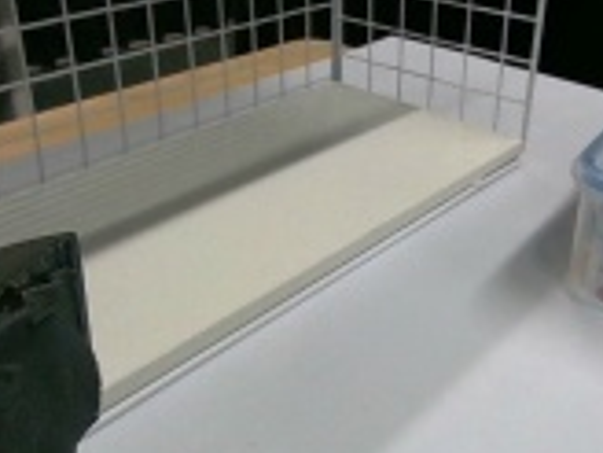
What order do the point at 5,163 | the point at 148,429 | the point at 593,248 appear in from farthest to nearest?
the point at 5,163 > the point at 593,248 > the point at 148,429

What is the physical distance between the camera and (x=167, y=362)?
311 millimetres

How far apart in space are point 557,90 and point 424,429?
40.2 centimetres

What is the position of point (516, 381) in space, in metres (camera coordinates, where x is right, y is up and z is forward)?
(0.086, -0.061, 0.308)

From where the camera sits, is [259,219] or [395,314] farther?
[259,219]

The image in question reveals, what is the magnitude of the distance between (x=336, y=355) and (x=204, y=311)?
0.185 ft

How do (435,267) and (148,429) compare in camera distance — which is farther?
(435,267)

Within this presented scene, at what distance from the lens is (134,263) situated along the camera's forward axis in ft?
1.189

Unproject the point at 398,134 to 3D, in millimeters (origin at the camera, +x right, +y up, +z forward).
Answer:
(61, 57, 491)

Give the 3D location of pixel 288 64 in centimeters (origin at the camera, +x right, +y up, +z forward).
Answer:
(-0.8, 12.7, 63.8)

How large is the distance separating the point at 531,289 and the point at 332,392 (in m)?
0.118

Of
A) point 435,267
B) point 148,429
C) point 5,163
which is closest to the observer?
point 148,429

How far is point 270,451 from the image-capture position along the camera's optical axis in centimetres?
28.0

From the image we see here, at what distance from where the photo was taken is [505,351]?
0.326 m

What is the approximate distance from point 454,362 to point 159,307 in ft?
0.398

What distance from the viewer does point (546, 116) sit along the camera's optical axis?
56.1cm

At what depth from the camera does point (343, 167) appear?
0.448 metres

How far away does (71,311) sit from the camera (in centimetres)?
8.7

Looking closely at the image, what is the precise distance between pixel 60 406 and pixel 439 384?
241 millimetres

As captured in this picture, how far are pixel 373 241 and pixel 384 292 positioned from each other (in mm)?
37

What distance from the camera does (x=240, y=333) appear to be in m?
0.336

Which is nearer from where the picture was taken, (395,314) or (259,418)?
(259,418)

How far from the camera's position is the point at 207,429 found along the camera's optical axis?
29.1 cm
